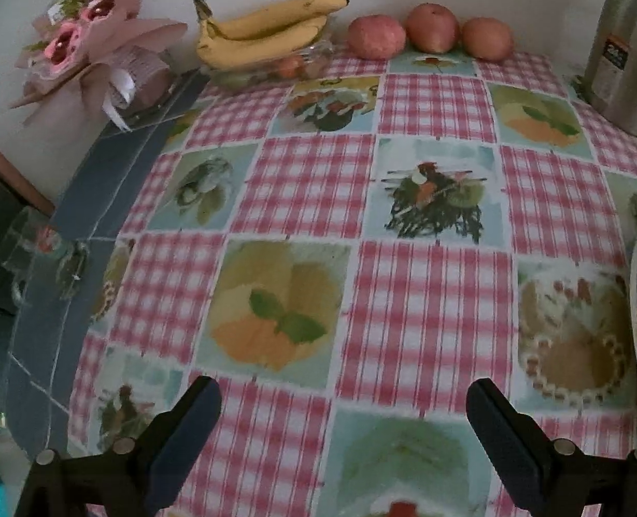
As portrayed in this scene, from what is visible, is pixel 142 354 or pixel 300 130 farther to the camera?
pixel 300 130

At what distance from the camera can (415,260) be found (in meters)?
0.235

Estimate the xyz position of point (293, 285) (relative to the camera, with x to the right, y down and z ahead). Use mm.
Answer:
(-20, 22, 250)

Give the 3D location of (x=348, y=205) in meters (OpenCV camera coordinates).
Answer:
(0.026, -0.046, 0.272)

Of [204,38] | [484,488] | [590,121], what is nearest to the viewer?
[484,488]

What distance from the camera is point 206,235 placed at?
11.67 inches

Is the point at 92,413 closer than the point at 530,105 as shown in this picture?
Yes

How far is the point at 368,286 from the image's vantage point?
0.234 m

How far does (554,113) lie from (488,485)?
38.3 centimetres

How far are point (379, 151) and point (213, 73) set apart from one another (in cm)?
27.3

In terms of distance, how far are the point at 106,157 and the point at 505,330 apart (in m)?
0.616

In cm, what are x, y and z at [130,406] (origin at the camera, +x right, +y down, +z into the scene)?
(-17.7, 13.1, 23.4)

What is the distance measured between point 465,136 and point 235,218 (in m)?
0.240

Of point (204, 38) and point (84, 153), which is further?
point (84, 153)

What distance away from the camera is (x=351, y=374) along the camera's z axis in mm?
208

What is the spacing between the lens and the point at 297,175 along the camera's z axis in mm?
303

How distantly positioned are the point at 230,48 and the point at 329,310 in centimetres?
37.3

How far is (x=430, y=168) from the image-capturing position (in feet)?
0.888

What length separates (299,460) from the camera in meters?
0.185

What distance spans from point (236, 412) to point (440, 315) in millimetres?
167

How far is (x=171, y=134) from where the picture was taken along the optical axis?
40.7 centimetres

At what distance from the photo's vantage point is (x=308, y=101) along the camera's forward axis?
13.85 inches

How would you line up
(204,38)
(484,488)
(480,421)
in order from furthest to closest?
(204,38), (484,488), (480,421)
